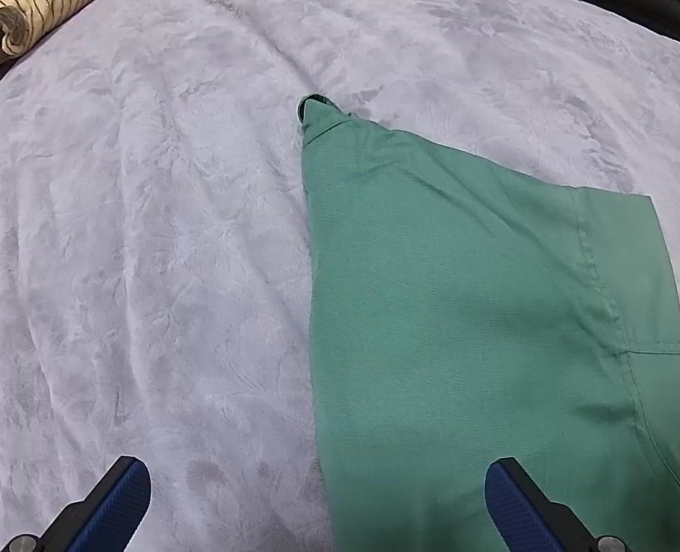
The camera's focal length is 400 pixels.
Input: Along the viewing direction, how far away is the green garment @ (x=482, y=354) in centimetres? Answer in JSON.
Output: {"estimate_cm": 20.1}
Input: For the log: distance between the surface at (x=335, y=339) and the surface at (x=636, y=143) in centimetres? Answer in JSON.
Output: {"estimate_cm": 36.5}
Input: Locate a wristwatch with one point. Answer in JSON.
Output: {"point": null}
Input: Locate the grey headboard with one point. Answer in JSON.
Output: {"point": null}
Input: depth from camera for the surface at (x=250, y=354)
Answer in centimetres. Answer in JSON.
Output: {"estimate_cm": 24.0}
